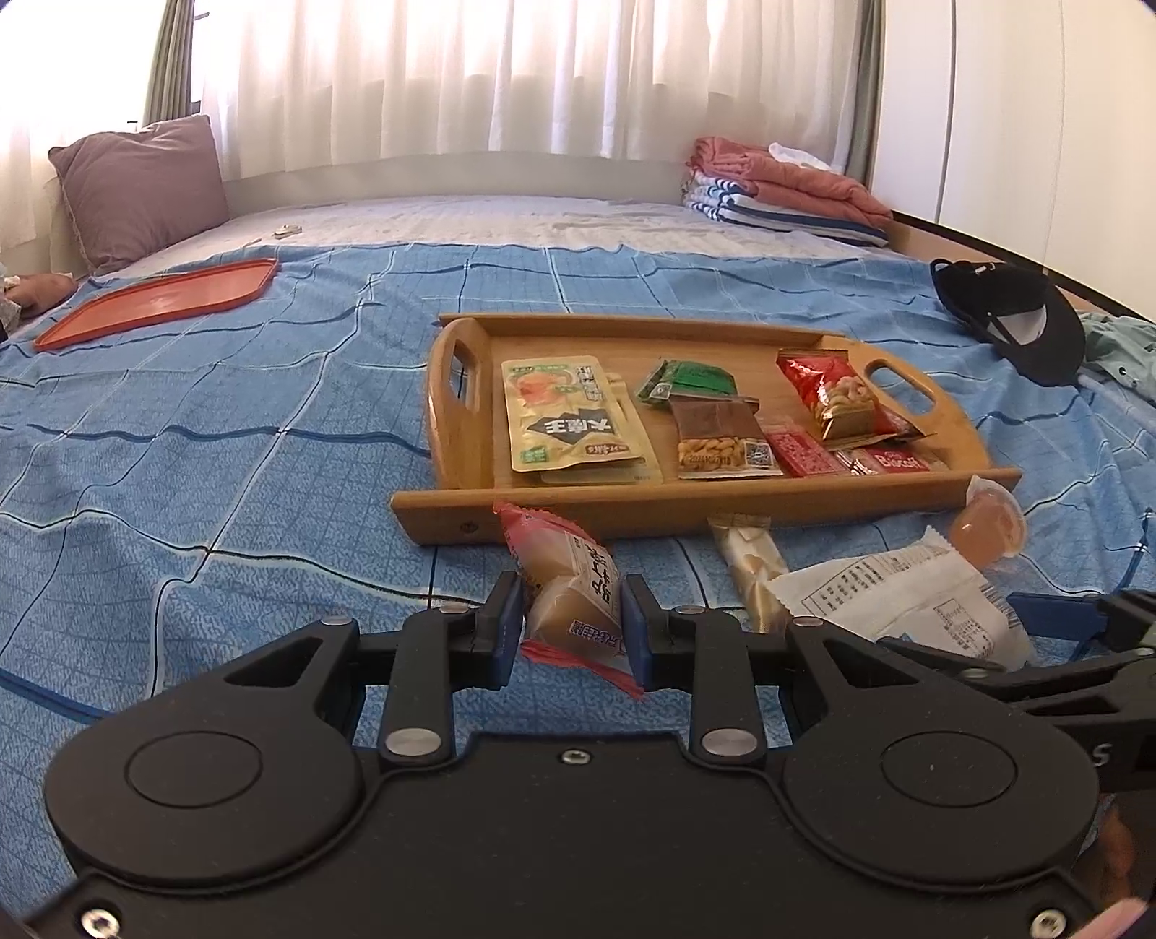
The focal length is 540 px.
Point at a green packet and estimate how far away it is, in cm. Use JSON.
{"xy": [684, 379], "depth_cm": 33.0}
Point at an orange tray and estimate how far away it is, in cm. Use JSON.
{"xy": [206, 291], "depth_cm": 56.9}
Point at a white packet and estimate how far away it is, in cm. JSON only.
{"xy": [921, 591], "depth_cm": 17.3}
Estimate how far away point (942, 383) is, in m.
0.43
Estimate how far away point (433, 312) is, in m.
0.48
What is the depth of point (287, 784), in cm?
4.7
